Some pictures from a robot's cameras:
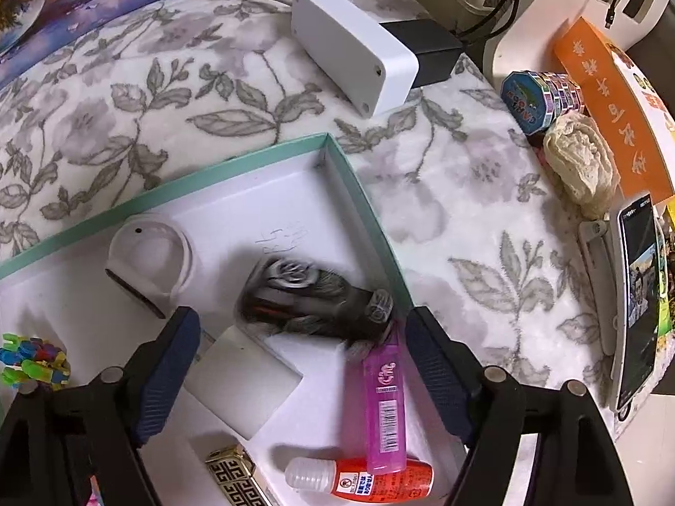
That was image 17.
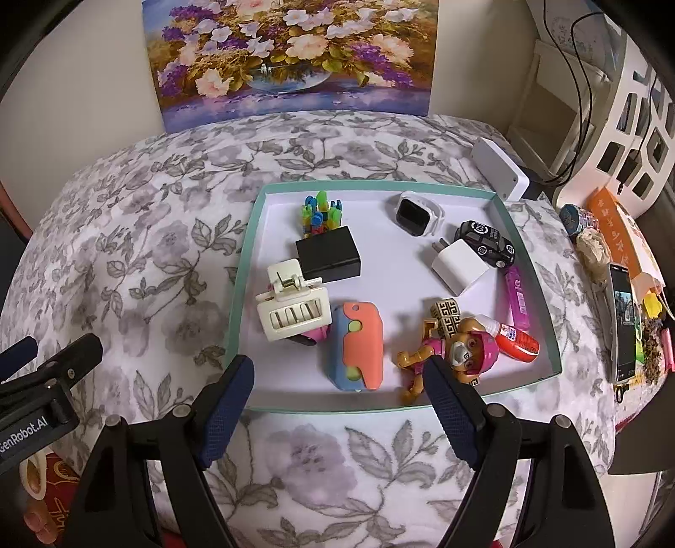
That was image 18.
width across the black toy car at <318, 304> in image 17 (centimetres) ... 3.3
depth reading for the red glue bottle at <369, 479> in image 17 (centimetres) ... 11.6
